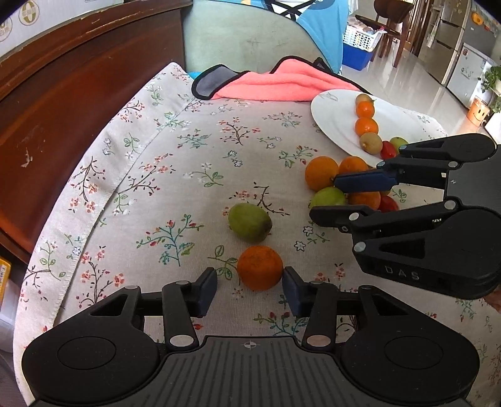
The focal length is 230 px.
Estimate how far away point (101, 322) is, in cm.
6.1
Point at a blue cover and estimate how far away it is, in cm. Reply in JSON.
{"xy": [326, 21], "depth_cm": 29.2}
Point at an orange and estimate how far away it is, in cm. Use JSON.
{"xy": [260, 267], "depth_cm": 14.7}
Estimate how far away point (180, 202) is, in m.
0.205
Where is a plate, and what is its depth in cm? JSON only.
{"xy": [333, 109], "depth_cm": 30.4}
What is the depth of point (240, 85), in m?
0.309
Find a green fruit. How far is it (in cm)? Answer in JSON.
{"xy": [251, 224], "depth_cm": 17.3}
